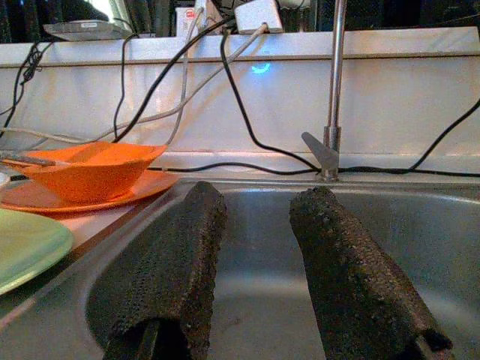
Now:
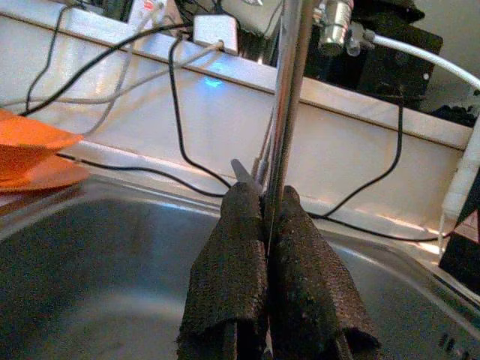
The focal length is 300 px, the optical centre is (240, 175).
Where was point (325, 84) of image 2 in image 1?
[381, 31]
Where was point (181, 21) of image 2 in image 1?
[221, 18]
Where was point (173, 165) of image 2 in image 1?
[247, 154]
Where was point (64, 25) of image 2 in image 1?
[128, 57]
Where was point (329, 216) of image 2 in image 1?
[417, 168]
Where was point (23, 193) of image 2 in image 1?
[134, 202]
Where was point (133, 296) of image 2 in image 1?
[240, 278]
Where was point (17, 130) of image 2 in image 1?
[115, 155]
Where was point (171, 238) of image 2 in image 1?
[261, 220]
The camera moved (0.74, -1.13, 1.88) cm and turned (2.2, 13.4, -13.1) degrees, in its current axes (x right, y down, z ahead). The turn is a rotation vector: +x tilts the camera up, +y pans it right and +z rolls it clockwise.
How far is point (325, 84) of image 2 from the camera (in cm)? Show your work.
Match in image 1: (381, 31)
Lens distortion: small
With the camera's turn undone = (381, 31) rotated by (-2.2, -13.4, 13.1) degrees = (326, 81)
Parallax in y = 81 - 84 = -3 px, too small to triangulate
Depth by eye ≈ 47.6 cm
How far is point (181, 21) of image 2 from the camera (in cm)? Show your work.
Match in image 1: (221, 18)
Lens distortion: small
With the camera's turn undone = (221, 18) rotated by (-2.2, -13.4, 13.1) degrees = (186, 20)
Parallax in x = 186 - 181 = 5 px, too small to triangulate
Depth by eye ≈ 51.3 cm
